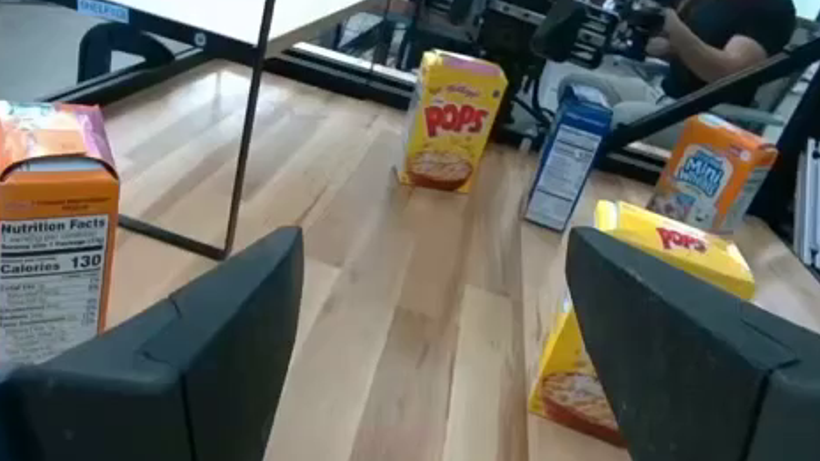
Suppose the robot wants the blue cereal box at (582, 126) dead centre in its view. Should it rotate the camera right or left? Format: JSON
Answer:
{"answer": "right"}
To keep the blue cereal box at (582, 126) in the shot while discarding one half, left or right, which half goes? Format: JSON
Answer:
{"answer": "left"}
